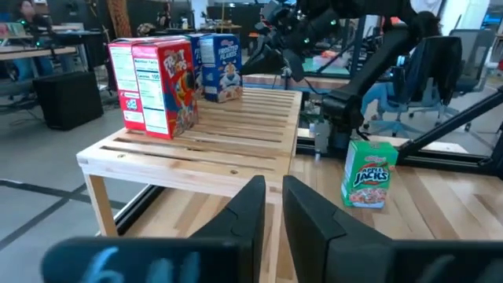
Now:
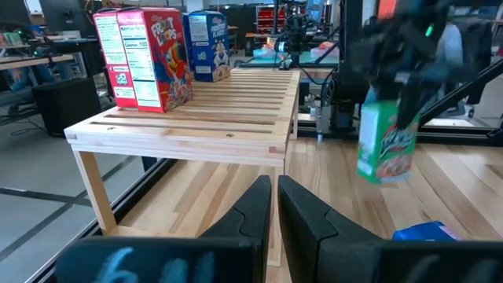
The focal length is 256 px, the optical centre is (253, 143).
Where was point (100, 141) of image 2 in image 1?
[110, 167]
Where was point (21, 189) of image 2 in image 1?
[18, 181]
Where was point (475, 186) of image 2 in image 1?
[461, 216]
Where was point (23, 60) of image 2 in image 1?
[25, 51]
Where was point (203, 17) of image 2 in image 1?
[211, 40]
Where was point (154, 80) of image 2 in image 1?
[163, 109]
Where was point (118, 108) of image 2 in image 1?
[126, 130]
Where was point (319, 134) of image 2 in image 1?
[317, 153]
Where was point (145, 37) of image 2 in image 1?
[157, 70]
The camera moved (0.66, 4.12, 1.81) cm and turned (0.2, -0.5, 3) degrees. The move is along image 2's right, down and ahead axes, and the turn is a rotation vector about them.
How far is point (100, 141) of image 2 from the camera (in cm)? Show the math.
Same point in image 1: (110, 167)
Lens distortion: small
Without the rotation = (110, 167) rotated by (-0.2, 0.5, -3) degrees = (114, 175)
Shift in y = 175 − 141 = 34 px
Pixels from centre = 175 − 143 = 32 px
Depth = (focal length × move down − pixels from centre × move ahead) ÷ shift = (256 × 4.12 − 32 × 1.81) ÷ 34 = (1054.72 − 57.92) ÷ 34 = 996.8 ÷ 34 = 29.3 cm
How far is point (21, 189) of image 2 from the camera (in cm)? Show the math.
Same point in image 1: (18, 181)
Lens distortion: small
Without the rotation = (18, 181) rotated by (-0.2, 0.5, -3) degrees = (24, 194)
Shift in y = 194 − 189 = 5 px, too small to triangulate
Depth ≈ 201.1 cm
